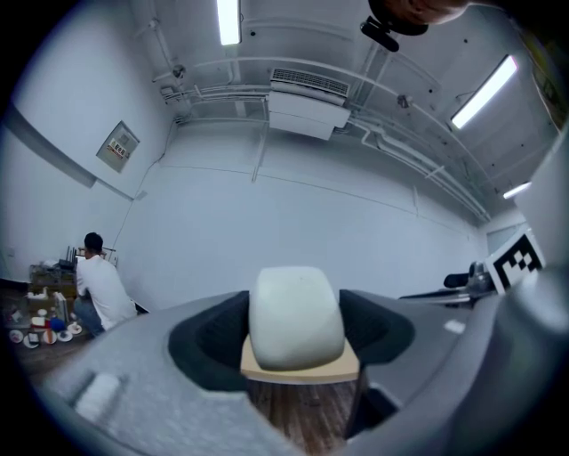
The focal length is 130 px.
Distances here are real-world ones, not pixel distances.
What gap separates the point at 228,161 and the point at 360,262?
6.513 ft

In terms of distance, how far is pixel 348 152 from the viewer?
175.9 cm

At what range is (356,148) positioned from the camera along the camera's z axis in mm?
1806

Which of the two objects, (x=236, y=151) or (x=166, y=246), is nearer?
(x=166, y=246)

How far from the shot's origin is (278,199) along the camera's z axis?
145.9 cm

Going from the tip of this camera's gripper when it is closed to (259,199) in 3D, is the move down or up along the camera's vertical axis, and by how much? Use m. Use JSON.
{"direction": "up", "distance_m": 0.352}

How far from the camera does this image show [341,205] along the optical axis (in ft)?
4.953

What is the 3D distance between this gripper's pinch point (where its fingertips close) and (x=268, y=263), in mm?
1222

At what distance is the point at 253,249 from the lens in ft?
4.265

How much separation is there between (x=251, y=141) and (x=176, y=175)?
44.20 inches

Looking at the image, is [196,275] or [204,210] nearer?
[196,275]

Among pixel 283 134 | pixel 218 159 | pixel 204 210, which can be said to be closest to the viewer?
pixel 204 210

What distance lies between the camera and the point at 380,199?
1.594 metres

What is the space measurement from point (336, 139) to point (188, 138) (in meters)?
2.344

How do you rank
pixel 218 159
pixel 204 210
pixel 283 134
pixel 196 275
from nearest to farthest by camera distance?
1. pixel 196 275
2. pixel 204 210
3. pixel 218 159
4. pixel 283 134

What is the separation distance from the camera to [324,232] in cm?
140.7

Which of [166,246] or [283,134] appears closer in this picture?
[166,246]

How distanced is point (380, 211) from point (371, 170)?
65.5 centimetres

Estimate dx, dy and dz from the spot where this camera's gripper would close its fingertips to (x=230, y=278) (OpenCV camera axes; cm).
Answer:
(-56.6, 44.9, 109.9)

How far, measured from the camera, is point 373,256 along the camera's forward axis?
1382 millimetres

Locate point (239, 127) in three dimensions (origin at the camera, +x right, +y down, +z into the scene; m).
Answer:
(-0.730, -1.508, 1.698)

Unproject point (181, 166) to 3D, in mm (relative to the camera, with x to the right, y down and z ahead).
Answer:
(-1450, -824, 1464)

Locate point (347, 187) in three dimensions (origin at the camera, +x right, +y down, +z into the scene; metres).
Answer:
(0.754, -0.503, 1.582)

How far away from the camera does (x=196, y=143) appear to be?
1575 mm

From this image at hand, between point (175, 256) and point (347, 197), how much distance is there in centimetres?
209.8

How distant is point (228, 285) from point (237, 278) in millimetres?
117

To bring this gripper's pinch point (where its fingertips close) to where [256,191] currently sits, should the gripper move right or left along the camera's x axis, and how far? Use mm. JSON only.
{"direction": "left", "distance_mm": 359}
